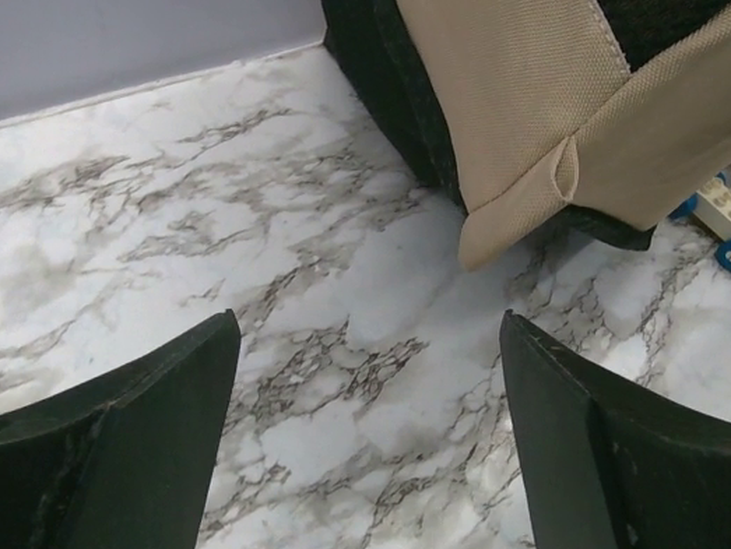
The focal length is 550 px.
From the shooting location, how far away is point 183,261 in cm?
39.2

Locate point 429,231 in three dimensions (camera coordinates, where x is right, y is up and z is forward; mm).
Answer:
(51, 34, 431)

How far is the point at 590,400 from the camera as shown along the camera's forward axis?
87 mm

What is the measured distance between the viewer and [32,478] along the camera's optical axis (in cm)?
6.8

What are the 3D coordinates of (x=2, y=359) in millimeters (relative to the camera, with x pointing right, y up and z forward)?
(-219, -51, 339)

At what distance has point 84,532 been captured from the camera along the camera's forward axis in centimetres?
7.9

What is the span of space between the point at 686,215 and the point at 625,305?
0.432 ft

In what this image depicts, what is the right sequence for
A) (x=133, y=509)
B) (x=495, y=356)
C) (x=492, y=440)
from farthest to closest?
1. (x=495, y=356)
2. (x=492, y=440)
3. (x=133, y=509)

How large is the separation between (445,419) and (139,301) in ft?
0.707

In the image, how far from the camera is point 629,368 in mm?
380

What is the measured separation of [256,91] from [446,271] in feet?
0.817

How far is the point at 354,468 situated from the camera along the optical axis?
32.4 centimetres

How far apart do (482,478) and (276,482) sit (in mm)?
122

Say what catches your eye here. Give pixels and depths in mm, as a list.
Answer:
- small toy car (730, 220): 435 mm

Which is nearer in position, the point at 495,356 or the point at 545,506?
the point at 545,506

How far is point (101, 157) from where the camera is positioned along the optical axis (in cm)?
43.8

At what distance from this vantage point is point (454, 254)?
1.377ft

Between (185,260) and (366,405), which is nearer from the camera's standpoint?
(366,405)
